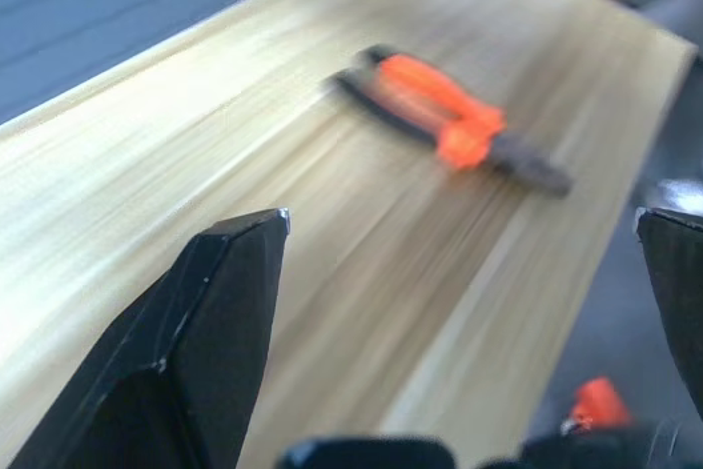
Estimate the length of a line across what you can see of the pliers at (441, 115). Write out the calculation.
Real size ≈ 15.7 cm
Endpoints: (360, 63), (565, 195)
Apparent size = √((565 − 360)² + (195 − 63)²) = 244 px
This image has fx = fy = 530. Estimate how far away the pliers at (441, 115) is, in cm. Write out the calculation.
Depth = focal length × real size / apparent size = 530 × 15.7 / 244 = 34.1 cm
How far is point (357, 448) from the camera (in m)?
0.052
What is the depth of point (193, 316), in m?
0.065
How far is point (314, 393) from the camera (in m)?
0.219
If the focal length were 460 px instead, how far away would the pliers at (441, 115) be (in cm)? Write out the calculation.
Depth = focal length × real size / apparent size = 460 × 15.7 / 244 = 29.6 cm
